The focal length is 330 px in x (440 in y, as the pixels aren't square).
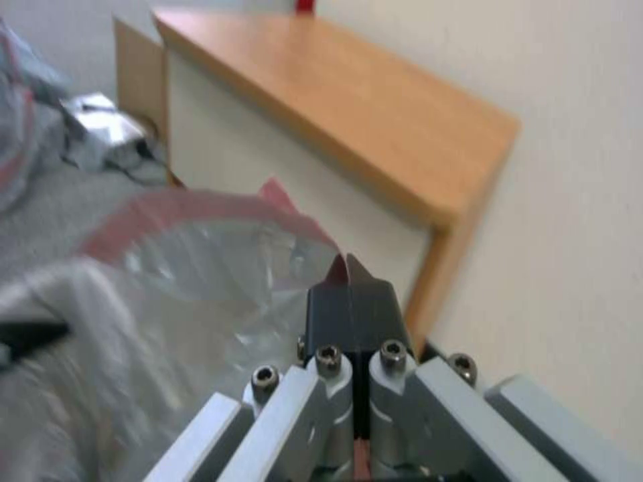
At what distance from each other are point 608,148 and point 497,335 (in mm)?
314

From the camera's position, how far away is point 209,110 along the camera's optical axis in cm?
40.4

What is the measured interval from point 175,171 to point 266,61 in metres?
0.204

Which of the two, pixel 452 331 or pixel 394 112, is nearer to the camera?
pixel 394 112

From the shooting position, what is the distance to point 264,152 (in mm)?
373

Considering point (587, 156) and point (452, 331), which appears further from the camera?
point (452, 331)

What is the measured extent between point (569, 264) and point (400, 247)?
422mm

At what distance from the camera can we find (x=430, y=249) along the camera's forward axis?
27.8cm

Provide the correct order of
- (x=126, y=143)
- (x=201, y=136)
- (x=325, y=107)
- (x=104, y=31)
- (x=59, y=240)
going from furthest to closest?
(x=104, y=31) > (x=126, y=143) > (x=59, y=240) > (x=201, y=136) > (x=325, y=107)

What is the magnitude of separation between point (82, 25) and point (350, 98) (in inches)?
68.90

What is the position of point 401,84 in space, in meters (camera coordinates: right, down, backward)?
(0.113, -0.170, -0.460)

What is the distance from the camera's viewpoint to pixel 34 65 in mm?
865

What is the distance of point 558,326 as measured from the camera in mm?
581

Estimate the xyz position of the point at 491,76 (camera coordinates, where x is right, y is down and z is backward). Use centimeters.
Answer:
(27.5, -20.4, -52.4)

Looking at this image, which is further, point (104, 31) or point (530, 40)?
point (104, 31)

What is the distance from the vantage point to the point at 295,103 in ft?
1.071

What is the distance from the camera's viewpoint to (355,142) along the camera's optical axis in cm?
29.8

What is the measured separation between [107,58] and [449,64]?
1421 mm

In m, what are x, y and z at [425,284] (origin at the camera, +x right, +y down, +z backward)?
(0.093, 0.028, -0.291)

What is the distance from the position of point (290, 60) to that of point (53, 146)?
77.8cm

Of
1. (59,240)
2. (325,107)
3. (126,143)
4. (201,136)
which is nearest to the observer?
(325,107)

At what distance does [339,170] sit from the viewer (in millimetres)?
315

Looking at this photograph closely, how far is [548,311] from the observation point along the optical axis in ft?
1.916
